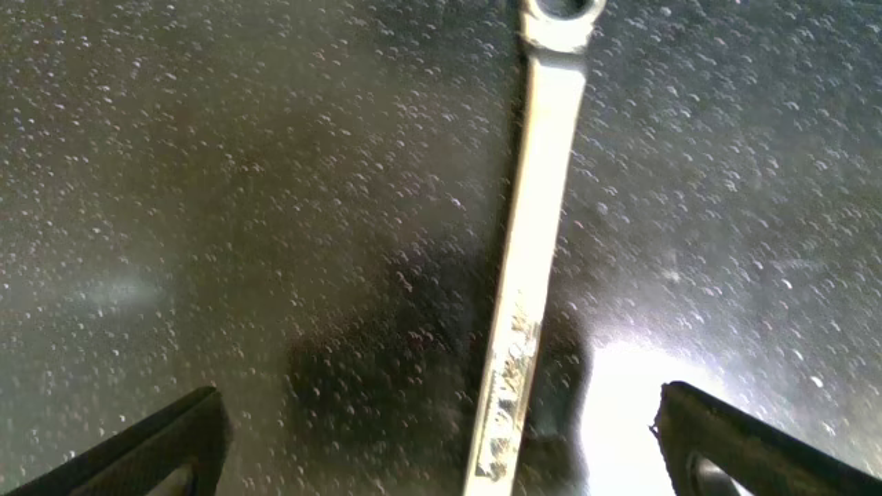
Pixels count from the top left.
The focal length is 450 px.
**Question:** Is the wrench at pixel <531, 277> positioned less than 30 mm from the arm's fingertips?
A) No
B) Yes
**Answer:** A) No

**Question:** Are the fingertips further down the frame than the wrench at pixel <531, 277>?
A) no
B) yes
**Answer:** B) yes

